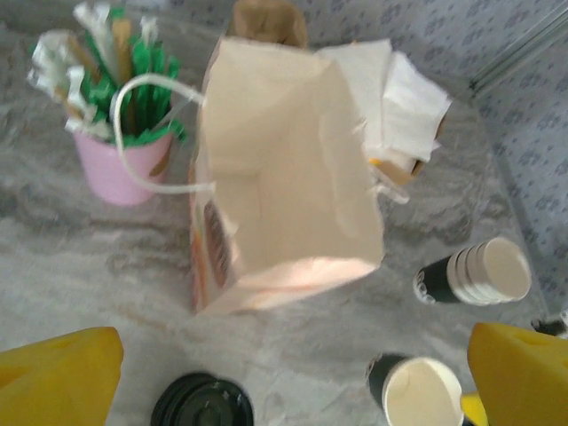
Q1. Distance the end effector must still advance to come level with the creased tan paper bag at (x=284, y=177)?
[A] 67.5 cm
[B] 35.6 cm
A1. [B]

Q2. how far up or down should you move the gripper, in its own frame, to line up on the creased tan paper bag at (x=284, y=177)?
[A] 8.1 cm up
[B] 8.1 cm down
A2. [B]

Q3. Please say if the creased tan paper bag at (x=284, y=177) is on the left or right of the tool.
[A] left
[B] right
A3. [A]

